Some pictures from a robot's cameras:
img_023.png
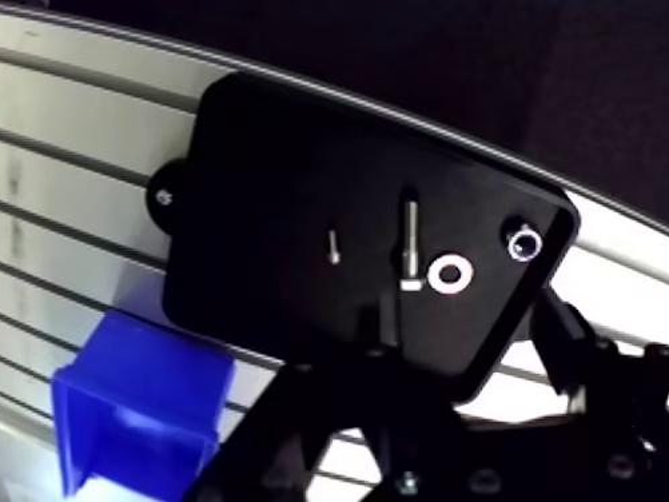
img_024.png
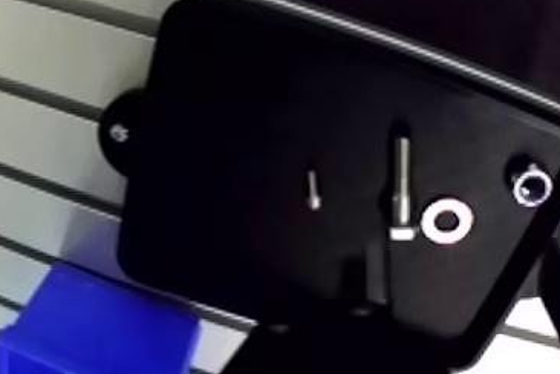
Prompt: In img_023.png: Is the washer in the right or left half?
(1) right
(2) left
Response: 1

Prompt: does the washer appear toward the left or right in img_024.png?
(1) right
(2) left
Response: 1

